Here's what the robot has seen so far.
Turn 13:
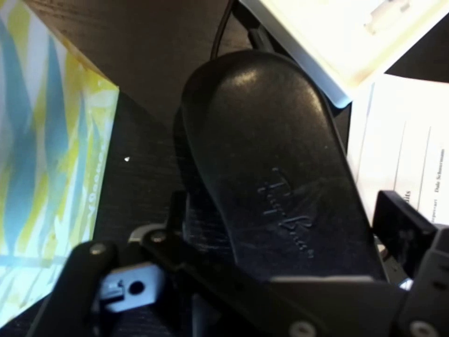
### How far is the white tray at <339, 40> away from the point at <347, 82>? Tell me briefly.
Just about 2.6 centimetres.

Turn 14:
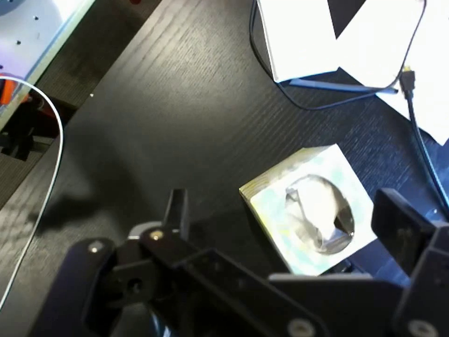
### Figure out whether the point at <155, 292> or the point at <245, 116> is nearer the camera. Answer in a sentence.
That's the point at <155, 292>.

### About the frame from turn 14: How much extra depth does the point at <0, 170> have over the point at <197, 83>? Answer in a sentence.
The point at <0, 170> sits 71.3 centimetres further back.

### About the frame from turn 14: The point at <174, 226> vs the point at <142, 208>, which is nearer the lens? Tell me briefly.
The point at <174, 226>, it seems.

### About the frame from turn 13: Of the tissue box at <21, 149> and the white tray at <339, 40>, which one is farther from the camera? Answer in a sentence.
I'd go with the white tray.

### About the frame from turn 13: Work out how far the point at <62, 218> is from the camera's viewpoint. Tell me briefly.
Roughly 14.9 centimetres.

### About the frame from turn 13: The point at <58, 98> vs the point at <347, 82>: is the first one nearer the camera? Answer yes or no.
Yes

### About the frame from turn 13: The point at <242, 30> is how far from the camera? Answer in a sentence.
The depth is 21.4 centimetres.

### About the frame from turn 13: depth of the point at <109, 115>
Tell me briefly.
Maybe 19.4 centimetres.

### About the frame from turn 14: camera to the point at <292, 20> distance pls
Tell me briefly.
Depth: 49.5 centimetres.

